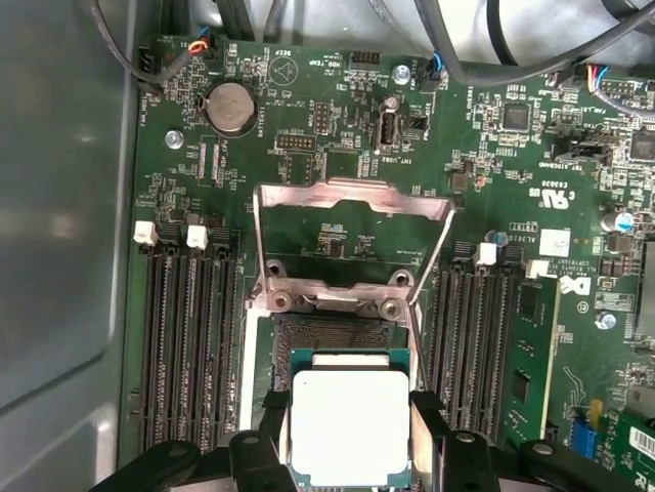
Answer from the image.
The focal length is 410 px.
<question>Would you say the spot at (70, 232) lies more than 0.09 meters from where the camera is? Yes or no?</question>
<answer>Yes</answer>
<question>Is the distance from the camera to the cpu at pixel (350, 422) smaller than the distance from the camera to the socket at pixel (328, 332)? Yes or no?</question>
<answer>Yes</answer>
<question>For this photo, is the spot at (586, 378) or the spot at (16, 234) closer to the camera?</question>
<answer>Should be the spot at (16, 234).</answer>
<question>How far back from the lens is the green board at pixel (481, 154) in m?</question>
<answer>It's about 0.178 meters away.</answer>
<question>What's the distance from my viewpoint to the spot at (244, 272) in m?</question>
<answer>The camera is 0.177 meters from the spot at (244, 272).</answer>
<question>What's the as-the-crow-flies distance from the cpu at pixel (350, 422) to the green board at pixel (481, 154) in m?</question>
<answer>Straight line: 0.125 meters.</answer>
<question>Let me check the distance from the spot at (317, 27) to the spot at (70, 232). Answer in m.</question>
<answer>It comes to 0.139 meters.</answer>
